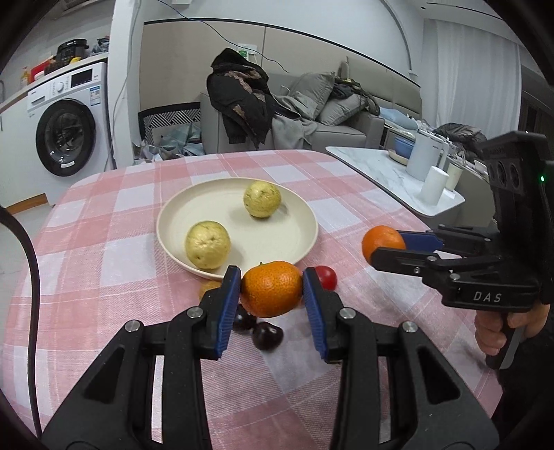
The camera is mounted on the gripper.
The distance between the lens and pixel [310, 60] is 166.0 centimeters.
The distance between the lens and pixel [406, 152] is 94.7 centimeters.
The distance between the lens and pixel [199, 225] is 19.9 centimeters.
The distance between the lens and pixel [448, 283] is 8.9 centimeters.
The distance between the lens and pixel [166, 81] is 129.6 centimeters.
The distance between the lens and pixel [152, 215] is 28.0 centimeters.
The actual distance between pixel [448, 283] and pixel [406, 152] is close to 112.7 centimeters.
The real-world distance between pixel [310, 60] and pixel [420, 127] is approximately 161.7 centimeters.
